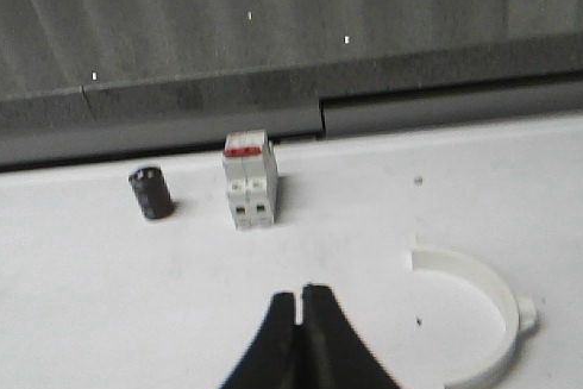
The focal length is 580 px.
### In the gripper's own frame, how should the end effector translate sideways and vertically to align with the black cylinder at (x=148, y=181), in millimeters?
Left 137 millimeters and down 117 millimeters

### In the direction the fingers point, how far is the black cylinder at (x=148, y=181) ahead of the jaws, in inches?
Approximately 15.2 inches

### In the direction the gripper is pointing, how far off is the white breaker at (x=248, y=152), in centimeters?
Approximately 36.4 centimeters

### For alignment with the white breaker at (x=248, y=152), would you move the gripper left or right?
Left

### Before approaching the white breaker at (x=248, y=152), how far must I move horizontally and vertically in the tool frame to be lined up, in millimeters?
Left 46 millimeters and down 83 millimeters

